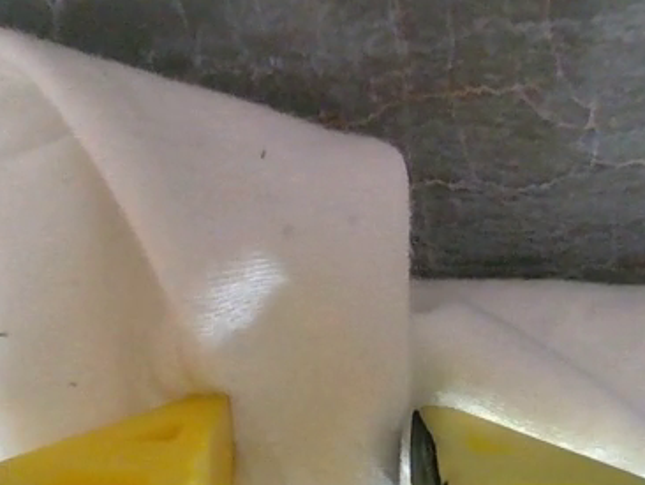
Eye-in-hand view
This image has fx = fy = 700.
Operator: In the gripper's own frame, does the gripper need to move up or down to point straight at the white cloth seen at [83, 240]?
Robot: up
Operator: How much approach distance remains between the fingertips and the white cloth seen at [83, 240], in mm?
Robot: 15
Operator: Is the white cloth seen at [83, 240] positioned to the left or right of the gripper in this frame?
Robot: left
